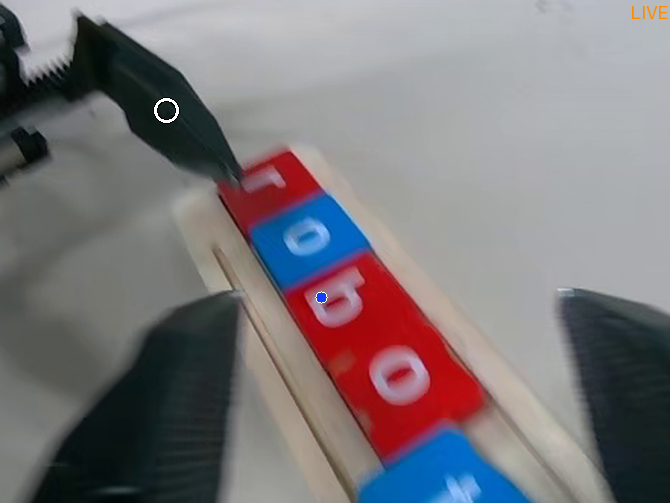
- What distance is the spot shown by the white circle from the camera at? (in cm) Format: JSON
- {"result_cm": 17.3}
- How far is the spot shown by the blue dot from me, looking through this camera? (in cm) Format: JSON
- {"result_cm": 17.6}
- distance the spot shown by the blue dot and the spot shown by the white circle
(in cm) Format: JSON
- {"result_cm": 7.0}
